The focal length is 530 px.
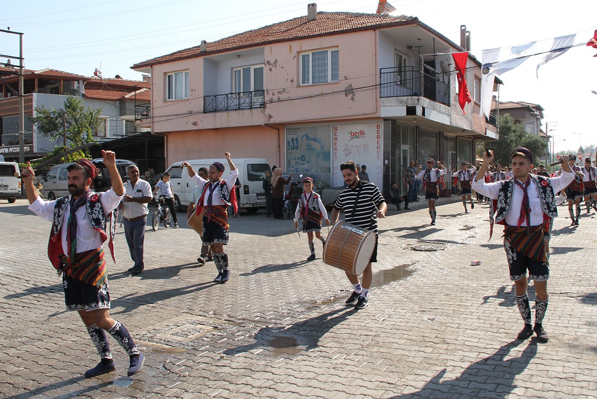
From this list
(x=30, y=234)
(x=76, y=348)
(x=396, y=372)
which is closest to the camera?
(x=396, y=372)

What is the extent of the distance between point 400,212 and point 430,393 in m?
15.5

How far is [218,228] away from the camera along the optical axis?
800cm

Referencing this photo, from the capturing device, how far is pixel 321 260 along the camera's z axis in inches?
397

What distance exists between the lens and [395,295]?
717 cm

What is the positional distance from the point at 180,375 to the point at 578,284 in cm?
577

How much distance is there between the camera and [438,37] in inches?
880

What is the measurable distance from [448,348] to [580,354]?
3.70 feet

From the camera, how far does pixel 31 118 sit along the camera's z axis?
1570 inches

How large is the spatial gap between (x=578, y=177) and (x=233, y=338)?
13.3 m

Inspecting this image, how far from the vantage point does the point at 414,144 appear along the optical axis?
24.5 meters

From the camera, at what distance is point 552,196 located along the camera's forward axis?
4.97 metres

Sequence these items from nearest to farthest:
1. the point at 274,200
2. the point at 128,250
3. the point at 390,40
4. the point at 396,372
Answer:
the point at 396,372 < the point at 128,250 < the point at 274,200 < the point at 390,40

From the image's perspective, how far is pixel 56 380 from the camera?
14.5 ft

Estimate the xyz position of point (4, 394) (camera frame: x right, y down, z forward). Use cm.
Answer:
(-225, 150, 417)

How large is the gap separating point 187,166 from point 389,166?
14.3 m

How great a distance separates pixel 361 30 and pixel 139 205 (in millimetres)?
14701

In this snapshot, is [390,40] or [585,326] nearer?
[585,326]

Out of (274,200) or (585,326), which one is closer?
(585,326)

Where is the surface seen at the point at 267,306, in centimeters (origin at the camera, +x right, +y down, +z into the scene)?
(-39, 133, 667)

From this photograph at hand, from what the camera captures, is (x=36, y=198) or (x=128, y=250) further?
(x=128, y=250)

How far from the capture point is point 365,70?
2094 centimetres

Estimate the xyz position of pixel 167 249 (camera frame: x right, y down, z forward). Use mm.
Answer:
(-2813, 1071, 11478)
